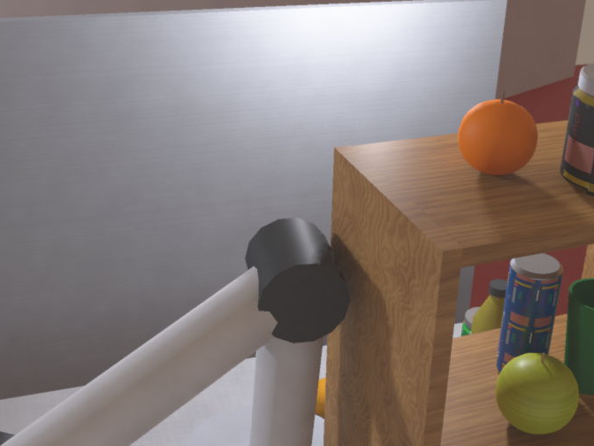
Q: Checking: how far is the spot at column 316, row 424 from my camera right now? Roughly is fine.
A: 123cm
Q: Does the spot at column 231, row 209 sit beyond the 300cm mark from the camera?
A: no
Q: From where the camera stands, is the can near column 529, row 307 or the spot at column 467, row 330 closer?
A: the can near column 529, row 307
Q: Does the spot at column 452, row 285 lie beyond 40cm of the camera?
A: yes
